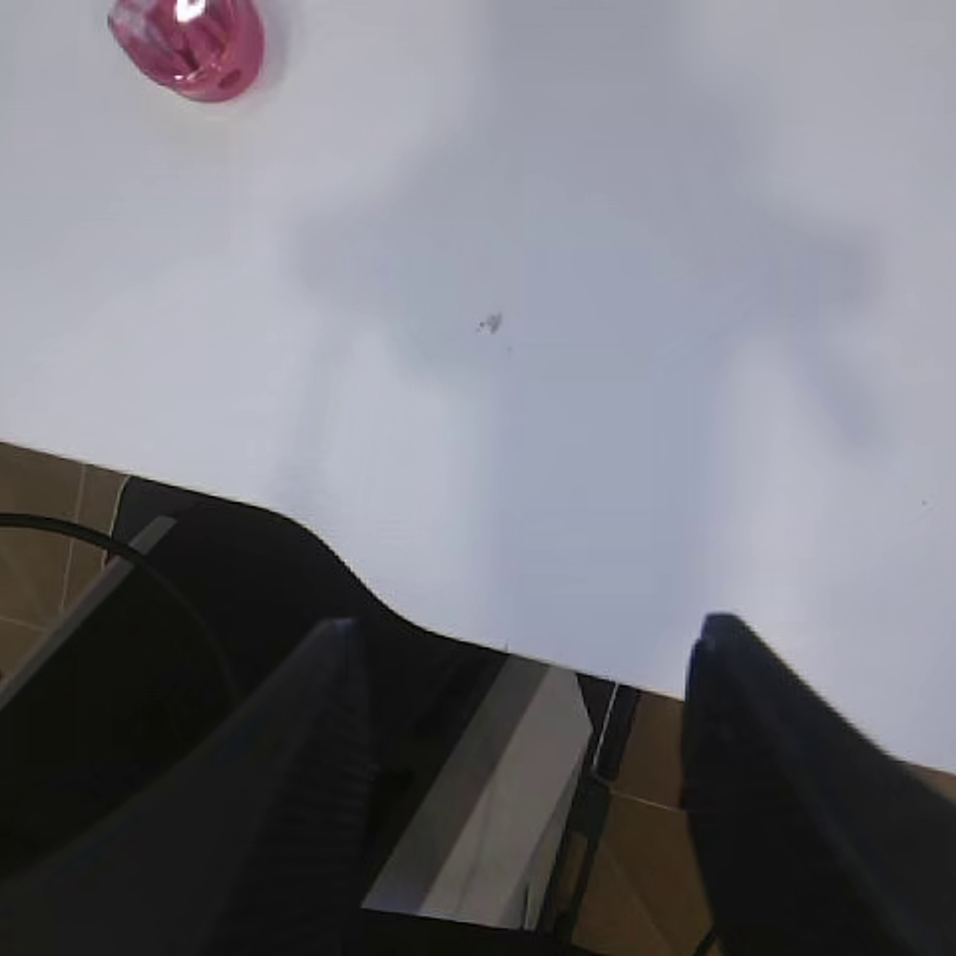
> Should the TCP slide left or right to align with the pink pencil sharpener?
left
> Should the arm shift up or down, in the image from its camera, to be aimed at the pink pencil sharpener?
up
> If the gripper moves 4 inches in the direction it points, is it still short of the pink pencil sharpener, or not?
yep
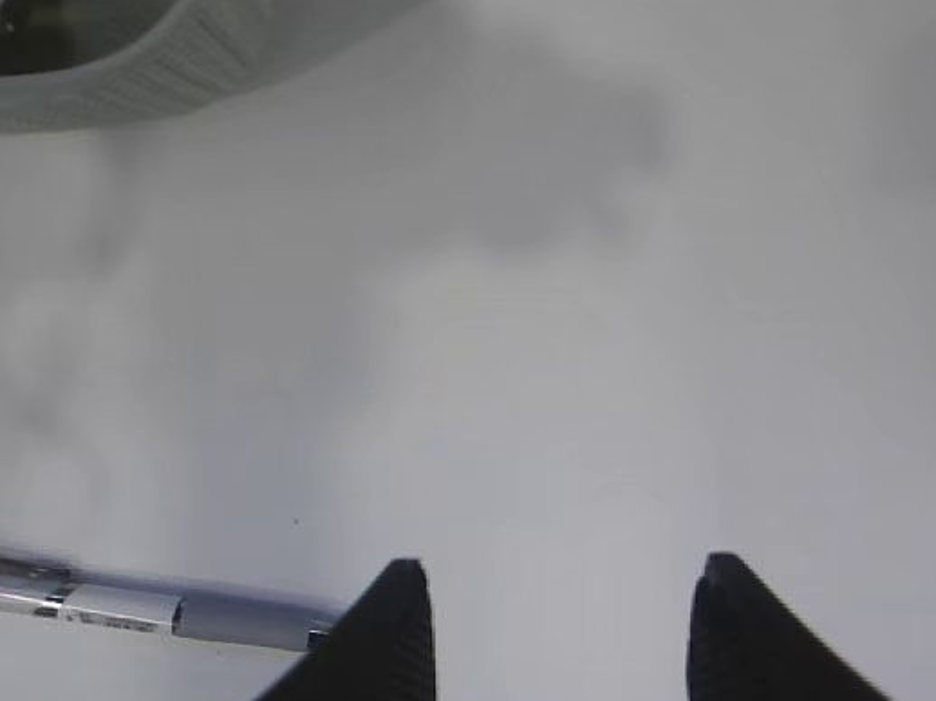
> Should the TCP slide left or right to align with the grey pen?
left
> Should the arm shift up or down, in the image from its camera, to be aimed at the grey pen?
down
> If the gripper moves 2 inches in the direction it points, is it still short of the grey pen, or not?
yep
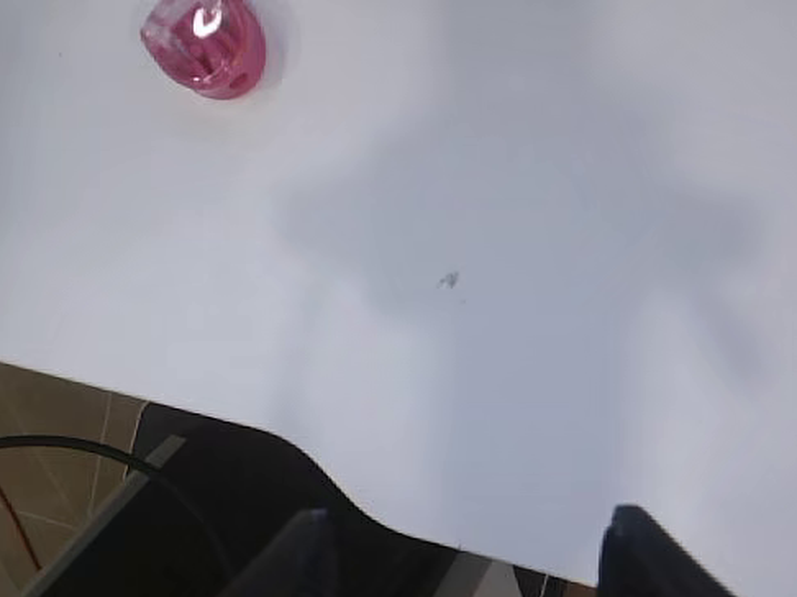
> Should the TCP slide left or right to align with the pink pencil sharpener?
left
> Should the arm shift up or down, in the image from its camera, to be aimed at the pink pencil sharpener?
up
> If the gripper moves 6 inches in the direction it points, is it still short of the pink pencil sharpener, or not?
yep
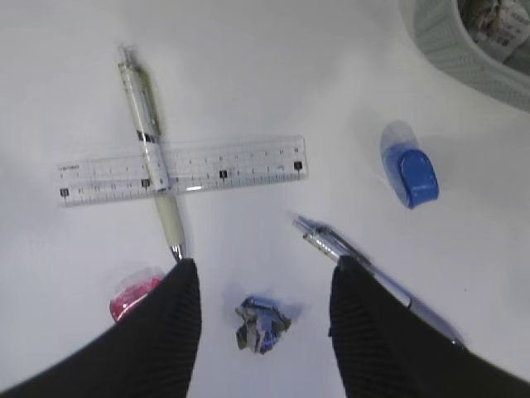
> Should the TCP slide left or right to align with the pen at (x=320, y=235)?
right
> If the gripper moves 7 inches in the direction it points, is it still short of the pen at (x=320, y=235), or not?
nope
